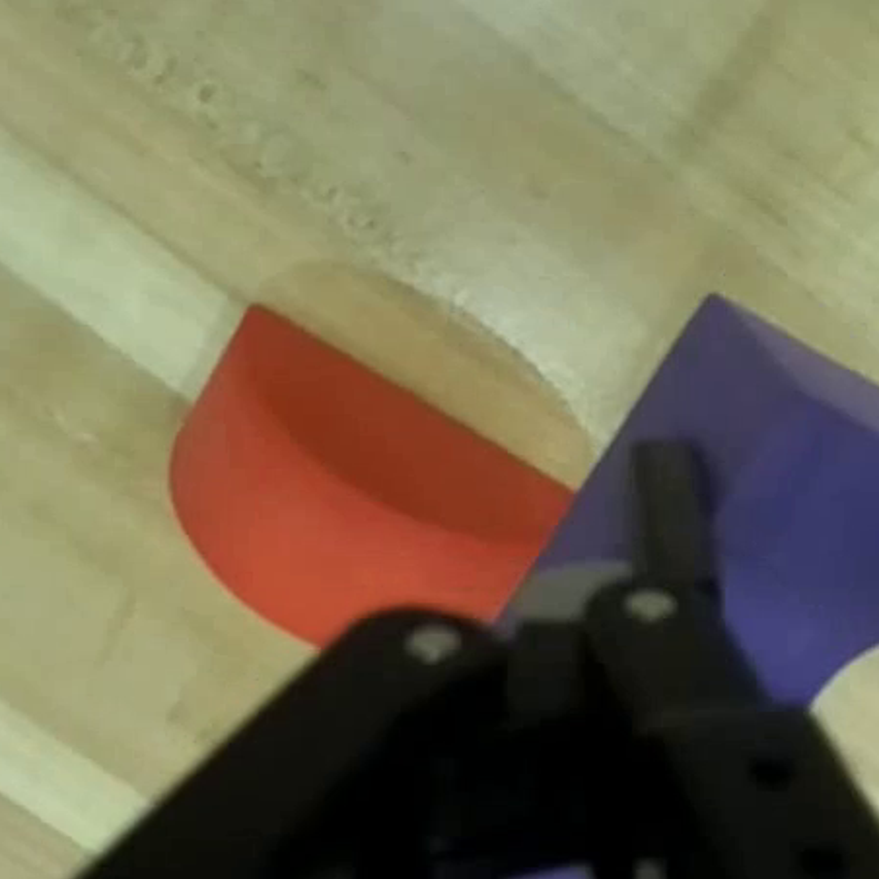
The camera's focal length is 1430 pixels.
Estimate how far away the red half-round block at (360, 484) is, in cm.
27.7
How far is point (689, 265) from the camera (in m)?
0.269
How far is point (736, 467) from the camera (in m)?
0.160
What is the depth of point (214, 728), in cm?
34.0
